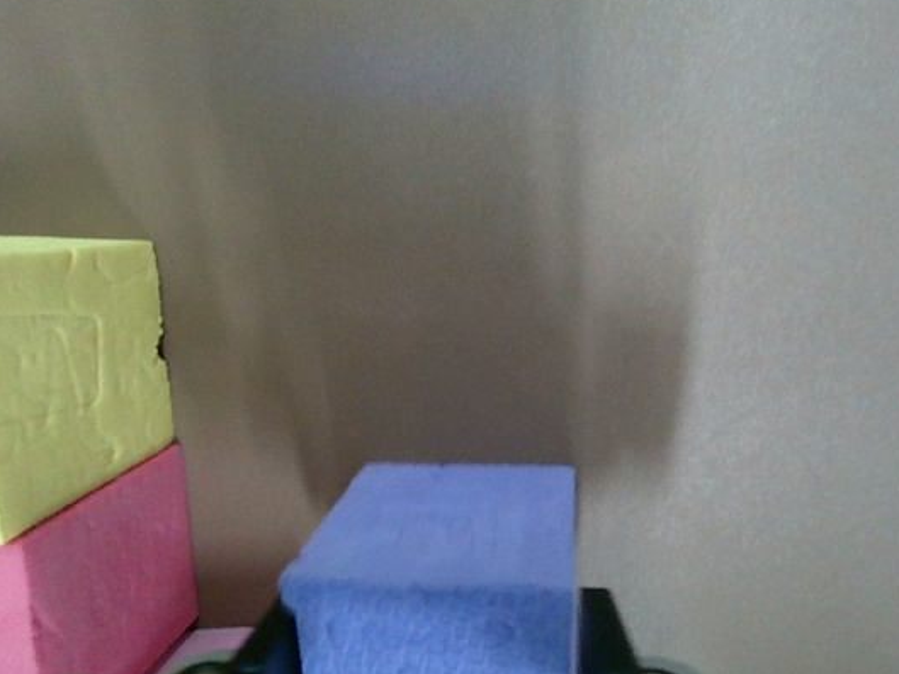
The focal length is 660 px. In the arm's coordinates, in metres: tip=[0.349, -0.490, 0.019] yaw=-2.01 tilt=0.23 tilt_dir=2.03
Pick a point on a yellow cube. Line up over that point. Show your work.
Yellow cube: pixel (51, 384)
Going straight down, the gripper lands at: (448, 638)
Offset right in the image: about -0.084 m
Offset up in the image: about 0.068 m
Image right, in the arm's axes = (cos(yaw), sin(yaw)) = (cos(-2.01), sin(-2.01)) = (-0.425, -0.905)
Image up, in the arm's axes = (-sin(yaw), cos(yaw)) = (0.905, -0.425)
Move = offset right * image right + offset up * image up = -0.084 * (-0.425, -0.905) + 0.068 * (0.905, -0.425) = (0.097, 0.047) m
New position = tip + move = (0.349, -0.490) + (0.097, 0.047) = (0.446, -0.443) m
Distance to move = sqrt(0.097^2 + 0.047^2) = 0.108 m
Lined up to begin with (within 0.02 m)? 0.108 >= 0.02, so no
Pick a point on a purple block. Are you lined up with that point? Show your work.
Purple block: pixel (435, 654)
Going straight down, the gripper lands at: (448, 638)
Offset right in the image: about 0.005 m
Offset up in the image: about 0.021 m (measured in the arm's xy plane; from this camera angle, the point appears below the landing spot)
Image right, in the arm's axes = (cos(yaw), sin(yaw)) = (cos(-2.01), sin(-2.01)) = (-0.425, -0.905)
Image up, in the arm's axes = (-sin(yaw), cos(yaw)) = (0.905, -0.425)
Move = offset right * image right + offset up * image up = 0.005 * (-0.425, -0.905) + 0.021 * (0.905, -0.425) = (0.017, -0.013) m
New position = tip + move = (0.349, -0.490) + (0.017, -0.013) = (0.366, -0.503) m
Distance to move = sqrt(0.017^2 + (-0.013)^2) = 0.021 m
Lined up (within 0.02 m)? 0.021 >= 0.02, so no
